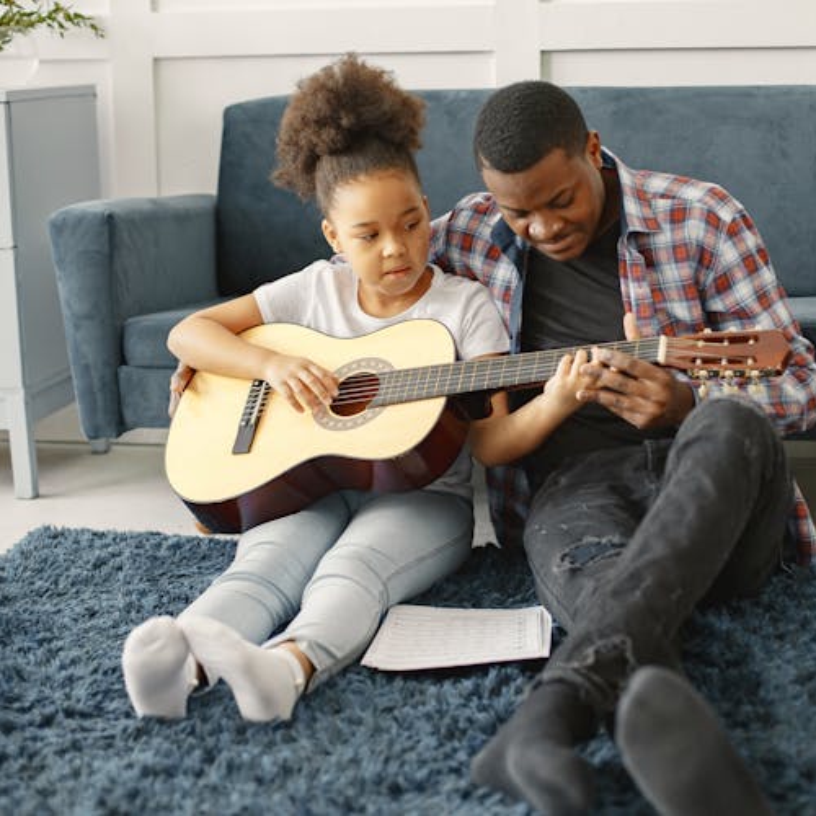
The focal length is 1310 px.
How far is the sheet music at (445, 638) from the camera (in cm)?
166.0
